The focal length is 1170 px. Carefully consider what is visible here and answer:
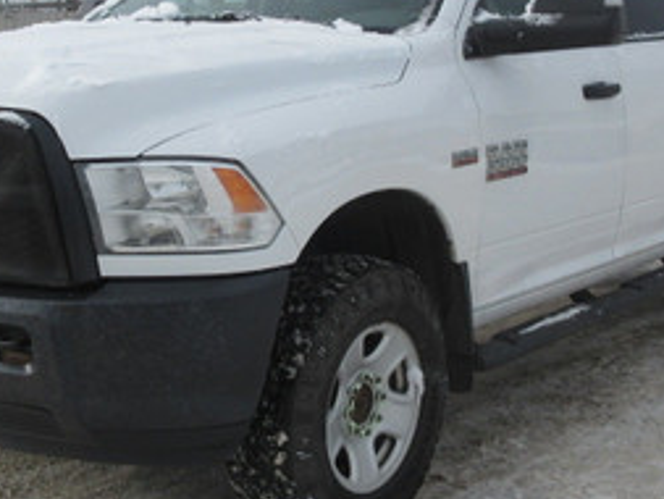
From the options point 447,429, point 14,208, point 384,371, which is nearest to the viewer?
point 14,208

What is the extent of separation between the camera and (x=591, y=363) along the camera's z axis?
17.6 ft

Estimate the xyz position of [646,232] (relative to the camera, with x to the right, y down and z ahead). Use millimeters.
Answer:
(1292, -75, 4874)

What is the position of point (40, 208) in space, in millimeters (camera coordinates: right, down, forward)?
(-706, -98, 2796)

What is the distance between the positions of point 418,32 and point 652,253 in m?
1.84

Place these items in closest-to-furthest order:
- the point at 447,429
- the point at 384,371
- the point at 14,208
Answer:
the point at 14,208, the point at 384,371, the point at 447,429

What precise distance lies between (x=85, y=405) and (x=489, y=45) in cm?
177

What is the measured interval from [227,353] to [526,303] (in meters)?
1.61

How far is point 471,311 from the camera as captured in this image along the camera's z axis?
12.5ft

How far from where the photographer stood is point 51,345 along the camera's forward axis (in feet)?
9.12

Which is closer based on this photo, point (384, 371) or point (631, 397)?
point (384, 371)

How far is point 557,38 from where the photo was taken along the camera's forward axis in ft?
12.3

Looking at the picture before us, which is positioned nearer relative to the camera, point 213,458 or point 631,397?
point 213,458

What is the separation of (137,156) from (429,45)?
121cm

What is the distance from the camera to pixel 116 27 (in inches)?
154

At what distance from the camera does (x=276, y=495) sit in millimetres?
3213

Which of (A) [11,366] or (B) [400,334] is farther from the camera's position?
(B) [400,334]

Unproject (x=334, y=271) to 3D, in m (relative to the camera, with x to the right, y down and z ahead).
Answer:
(0.01, 0.06, 3.26)

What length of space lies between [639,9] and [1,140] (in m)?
3.04

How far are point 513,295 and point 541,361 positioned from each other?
4.58 feet

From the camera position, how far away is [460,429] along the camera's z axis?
4480 millimetres

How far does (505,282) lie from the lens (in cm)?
401

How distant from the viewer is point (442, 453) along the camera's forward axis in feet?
13.9
